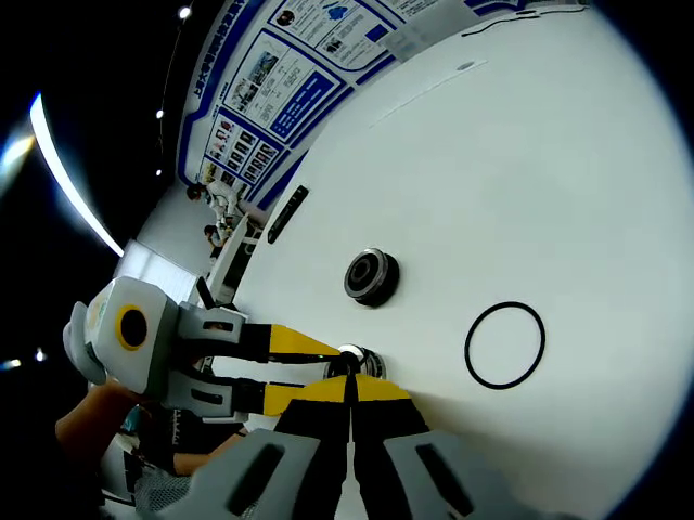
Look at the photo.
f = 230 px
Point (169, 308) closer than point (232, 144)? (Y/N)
Y
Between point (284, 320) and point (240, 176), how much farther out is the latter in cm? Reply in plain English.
Something like 269.9 cm.
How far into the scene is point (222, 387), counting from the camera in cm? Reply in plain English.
The camera is 11.2 cm from point (222, 387).
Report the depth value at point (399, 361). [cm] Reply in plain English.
It's roughly 13.3 cm from the lens.
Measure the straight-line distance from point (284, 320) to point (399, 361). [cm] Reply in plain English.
I get 18.9 cm.
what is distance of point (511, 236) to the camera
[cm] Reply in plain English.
About 11.1 cm.
